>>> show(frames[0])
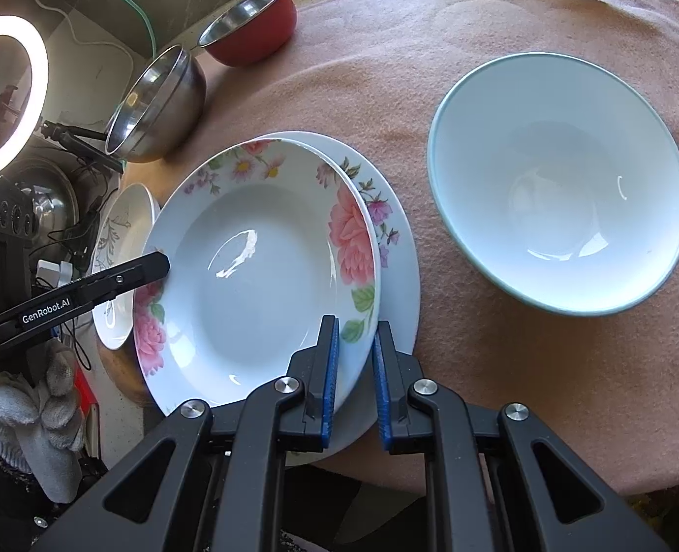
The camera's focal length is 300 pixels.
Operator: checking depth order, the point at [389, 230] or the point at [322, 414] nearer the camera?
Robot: point at [322, 414]
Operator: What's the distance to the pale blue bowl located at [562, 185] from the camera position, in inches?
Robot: 4.1
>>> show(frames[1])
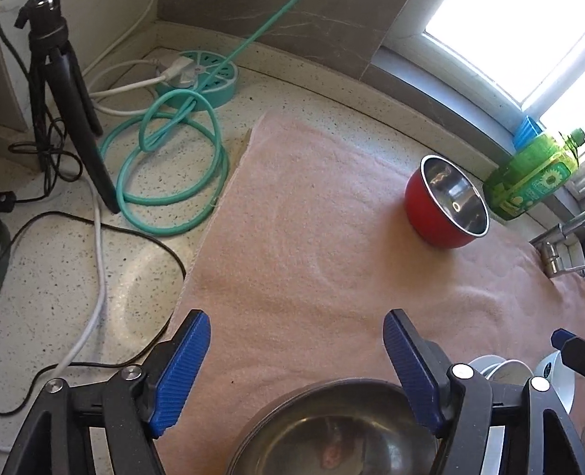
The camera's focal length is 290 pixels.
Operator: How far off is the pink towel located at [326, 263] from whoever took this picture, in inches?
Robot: 10.1
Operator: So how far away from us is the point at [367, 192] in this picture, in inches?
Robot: 12.3
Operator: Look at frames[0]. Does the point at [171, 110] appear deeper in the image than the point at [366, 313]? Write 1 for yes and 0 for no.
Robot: 1
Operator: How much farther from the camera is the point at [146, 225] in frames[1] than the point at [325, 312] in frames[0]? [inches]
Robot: 3.7
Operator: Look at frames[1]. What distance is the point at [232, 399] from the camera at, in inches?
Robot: 7.3
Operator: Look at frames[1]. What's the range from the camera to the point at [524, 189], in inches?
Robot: 15.1
